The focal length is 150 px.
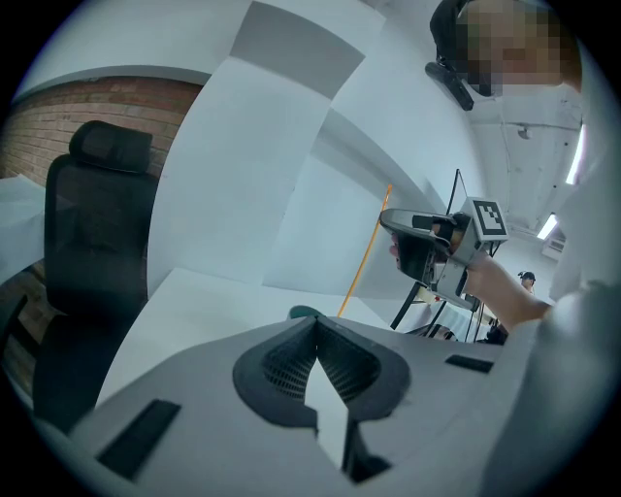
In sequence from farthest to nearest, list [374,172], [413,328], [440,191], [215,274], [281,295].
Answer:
[413,328]
[440,191]
[374,172]
[281,295]
[215,274]

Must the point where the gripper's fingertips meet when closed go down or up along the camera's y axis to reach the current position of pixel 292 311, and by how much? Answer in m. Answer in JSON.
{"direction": "down", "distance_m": 0.064}

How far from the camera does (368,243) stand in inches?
34.91

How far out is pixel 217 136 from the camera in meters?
0.316

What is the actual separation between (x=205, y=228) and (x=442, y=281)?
551 millimetres

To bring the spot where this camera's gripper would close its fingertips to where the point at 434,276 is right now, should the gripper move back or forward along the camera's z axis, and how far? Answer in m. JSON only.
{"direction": "forward", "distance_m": 0.057}

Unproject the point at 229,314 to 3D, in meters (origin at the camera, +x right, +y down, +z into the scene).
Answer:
(-0.204, 0.167, 0.317)

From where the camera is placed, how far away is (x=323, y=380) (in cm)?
24.0

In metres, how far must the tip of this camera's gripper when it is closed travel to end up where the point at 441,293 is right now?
0.171

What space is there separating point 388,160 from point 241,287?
856mm

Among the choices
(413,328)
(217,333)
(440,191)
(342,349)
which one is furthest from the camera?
(413,328)

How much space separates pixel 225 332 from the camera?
0.264 metres

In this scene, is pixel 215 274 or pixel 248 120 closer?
pixel 248 120

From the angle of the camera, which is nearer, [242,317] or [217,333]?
[217,333]

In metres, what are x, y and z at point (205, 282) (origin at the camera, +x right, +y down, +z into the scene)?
(-0.317, 0.109, 0.374)

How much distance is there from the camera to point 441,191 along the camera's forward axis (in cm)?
85.7

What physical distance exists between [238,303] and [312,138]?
0.559 metres

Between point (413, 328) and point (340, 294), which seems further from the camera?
point (413, 328)

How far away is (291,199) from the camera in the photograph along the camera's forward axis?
0.631m

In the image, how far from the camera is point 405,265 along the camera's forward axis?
219mm

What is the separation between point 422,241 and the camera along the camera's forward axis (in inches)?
7.82

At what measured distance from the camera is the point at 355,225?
0.808m

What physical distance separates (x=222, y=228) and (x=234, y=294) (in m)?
0.201

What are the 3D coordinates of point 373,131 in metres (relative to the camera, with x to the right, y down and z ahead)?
(0.267, -0.503, 0.515)

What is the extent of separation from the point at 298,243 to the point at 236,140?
1.614 feet

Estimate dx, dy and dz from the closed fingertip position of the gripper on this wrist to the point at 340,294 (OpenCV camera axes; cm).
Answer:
(17.8, 26.3, 81.7)

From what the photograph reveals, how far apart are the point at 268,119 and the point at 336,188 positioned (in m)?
0.440
